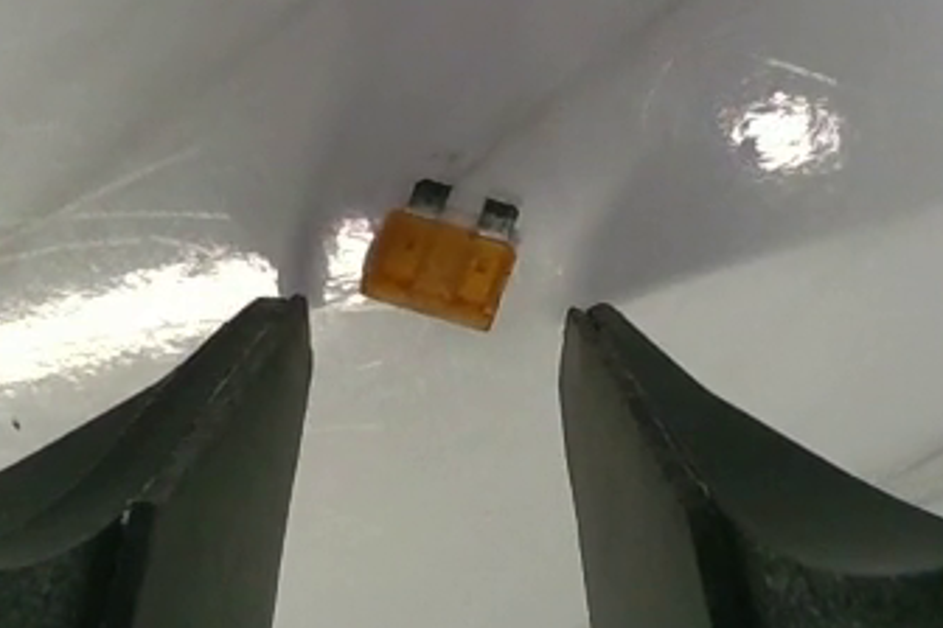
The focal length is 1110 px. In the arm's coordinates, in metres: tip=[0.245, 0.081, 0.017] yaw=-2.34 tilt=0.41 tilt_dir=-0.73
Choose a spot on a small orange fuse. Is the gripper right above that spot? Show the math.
Small orange fuse: pixel (442, 267)
Where the gripper would land: (413, 315)
Offset right in the picture ≈ 0.004 m
Offset up in the picture ≈ 0.008 m
Picture right, in the arm's axes = (cos(yaw), sin(yaw)) = (cos(-2.34), sin(-2.34)) = (-0.696, -0.718)
Picture up, in the arm's axes = (-sin(yaw), cos(yaw)) = (0.718, -0.696)
Move = offset right · picture right + offset up · picture up = 0.004 · (-0.696, -0.718) + 0.008 · (0.718, -0.696) = (0.003, -0.008) m
New position = tip + move = (0.245, 0.081) + (0.003, -0.008) = (0.248, 0.073) m
Length of the move = √(0.003² + (-0.008)²) = 0.009 m
Lined up (within 0.02 m)? 0.009 < 0.02, so yes
